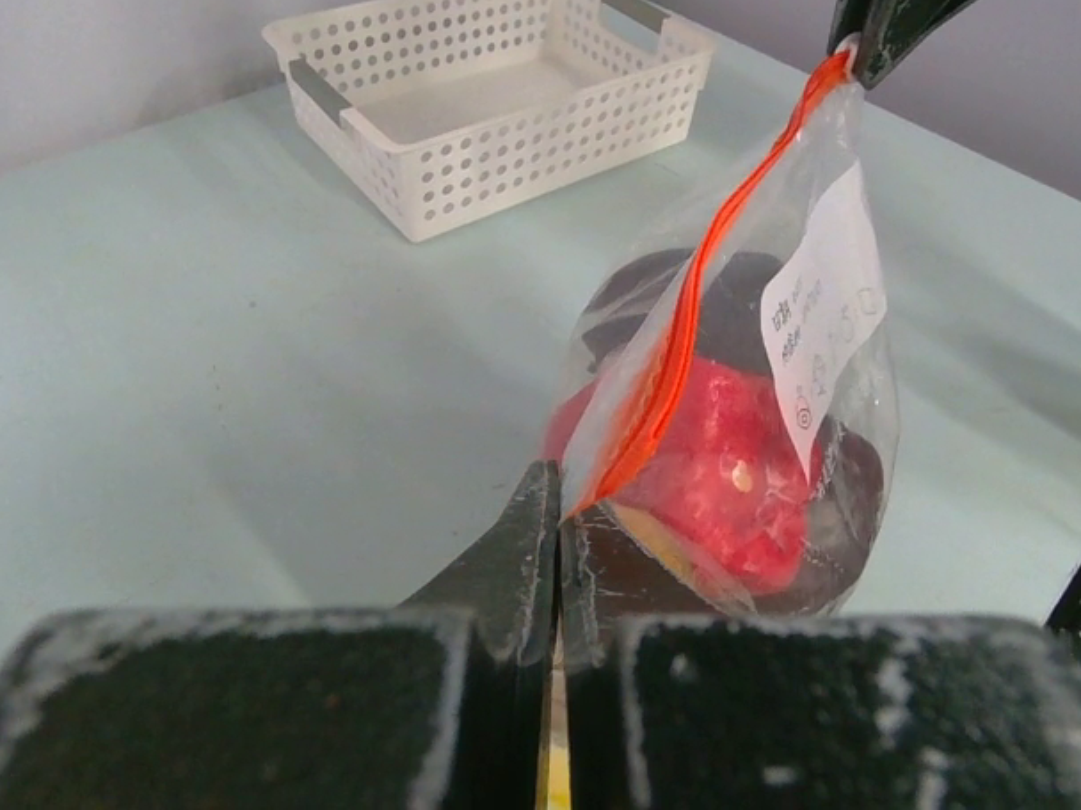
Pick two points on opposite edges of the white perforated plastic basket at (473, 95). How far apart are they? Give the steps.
Physical size ~ 30.1 cm
Edges: (318, 143), (661, 11)
Size in the image = sqrt((661 - 318)**2 + (143 - 11)**2) = 368 px
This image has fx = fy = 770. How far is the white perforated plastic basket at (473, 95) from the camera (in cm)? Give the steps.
Depth = focal length * physical size / size in the image = 770 * 30.1 / 368 = 63.0 cm
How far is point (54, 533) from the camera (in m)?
0.373
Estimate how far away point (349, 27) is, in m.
0.607
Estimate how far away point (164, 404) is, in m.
0.431
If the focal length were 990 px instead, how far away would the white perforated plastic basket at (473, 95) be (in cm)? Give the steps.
Depth = focal length * physical size / size in the image = 990 * 30.1 / 368 = 81.0 cm
